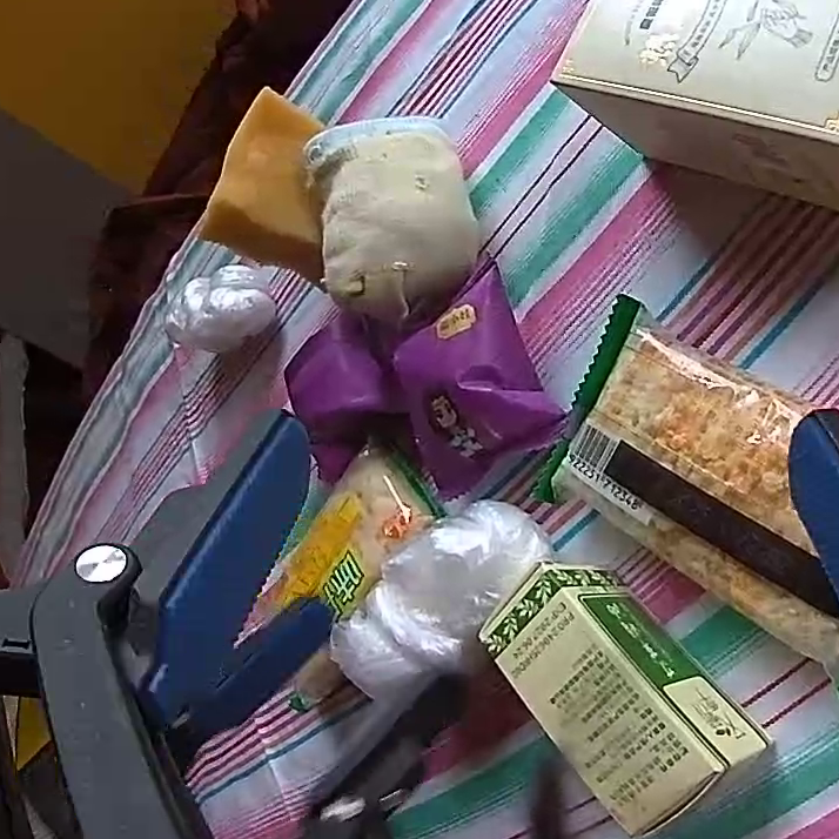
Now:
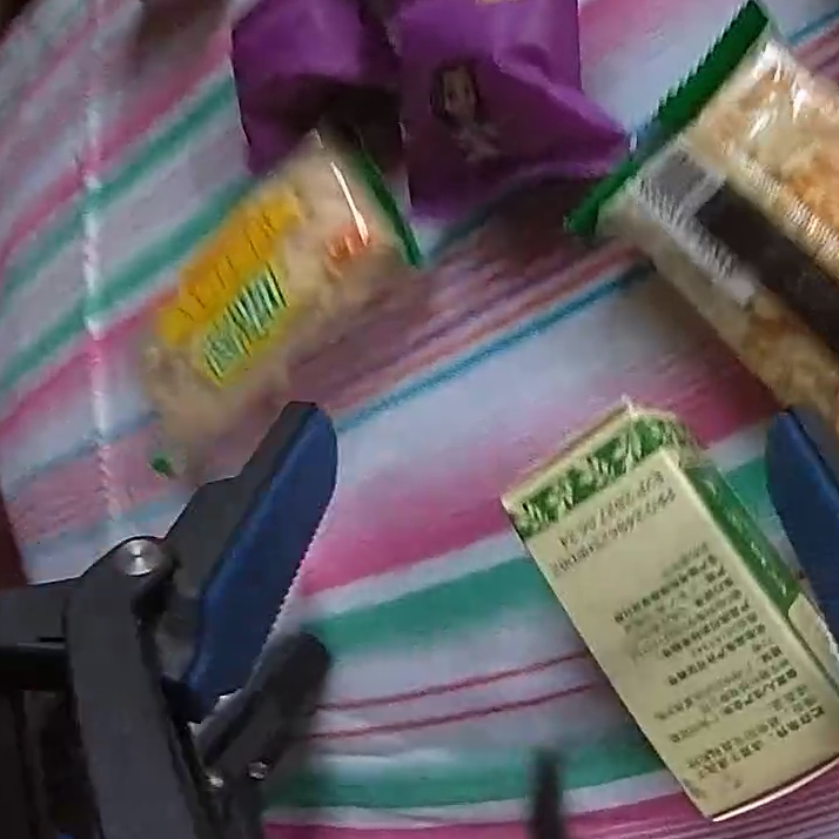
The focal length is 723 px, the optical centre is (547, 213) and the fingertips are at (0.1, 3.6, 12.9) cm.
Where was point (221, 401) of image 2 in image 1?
[331, 650]
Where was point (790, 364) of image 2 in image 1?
[687, 558]
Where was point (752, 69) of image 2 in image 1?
[630, 353]
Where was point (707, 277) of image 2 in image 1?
[623, 511]
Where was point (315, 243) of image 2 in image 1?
[376, 530]
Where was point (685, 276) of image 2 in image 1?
[611, 513]
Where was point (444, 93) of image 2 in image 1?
[434, 413]
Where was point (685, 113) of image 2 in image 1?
[591, 397]
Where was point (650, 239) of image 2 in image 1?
[585, 492]
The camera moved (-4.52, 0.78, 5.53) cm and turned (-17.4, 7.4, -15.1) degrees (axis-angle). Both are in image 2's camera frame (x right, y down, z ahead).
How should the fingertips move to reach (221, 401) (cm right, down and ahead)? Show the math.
Same point in image 1: (331, 650)
Lens distortion: too large to triangulate
Depth ≈ 17.5 cm
Right of the camera ≈ -8.7 cm
Down from the camera ≈ 5.0 cm
From the fingertips = (right, down, depth) - fingertips = (-8.7, 5.0, 17.5) - (0.1, 3.6, 12.9) = (-8.8, 1.4, 4.6) cm
Between the fingers? no
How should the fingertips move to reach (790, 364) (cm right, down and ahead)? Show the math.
Same point in image 1: (687, 558)
Lens distortion: significant, but it mostly cancels in the depth
Without the rotation = (687, 558) rotated by (17.4, -7.4, 15.1) degrees = (526, 326)
Shift in x = 526 - 790 = -264 px
Pixels from centre = 526 - 547 = -21 px
Depth = (focal length · move right - pixels from centre · move ahead) / shift = (723 · (-4.52) - (-21) · 5.53) / (-264) = (-3267.96 - (-116.13)) / (-264) = -3151.83 / (-264) = 11.9 cm
Right of the camera ≈ 4.2 cm
Down from the camera ≈ 2.6 cm
From the fingertips = (right, down, depth) - fingertips = (4.2, 2.6, 11.9) - (0.1, 3.6, 12.9) = (4.1, -1.0, -1.0) cm
Between the fingers? maybe
